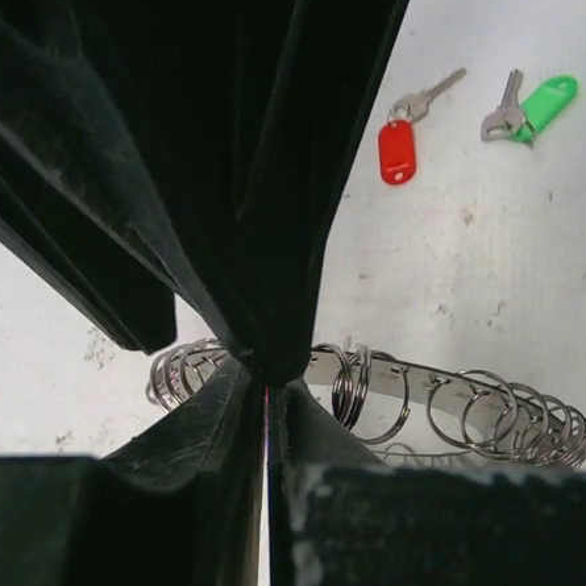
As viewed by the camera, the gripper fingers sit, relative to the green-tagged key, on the left.
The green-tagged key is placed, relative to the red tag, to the right in this shot.
